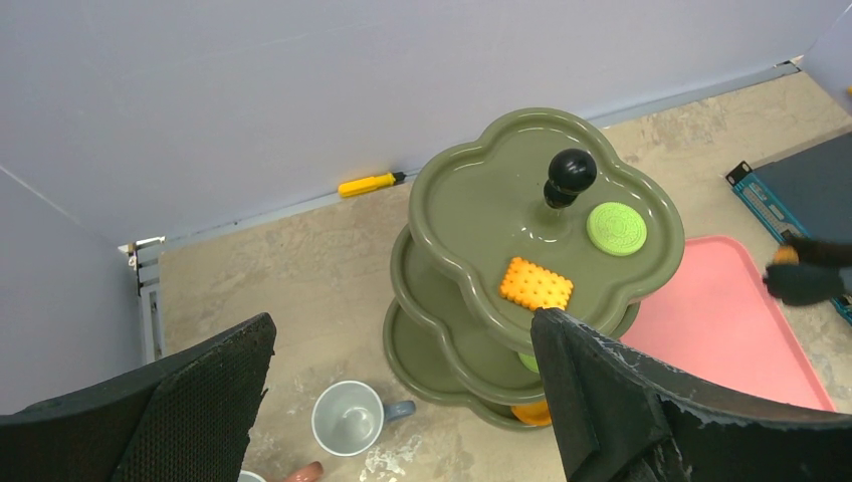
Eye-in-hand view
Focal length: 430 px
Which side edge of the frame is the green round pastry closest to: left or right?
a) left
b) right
b
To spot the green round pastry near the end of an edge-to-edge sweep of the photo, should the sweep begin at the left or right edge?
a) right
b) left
b
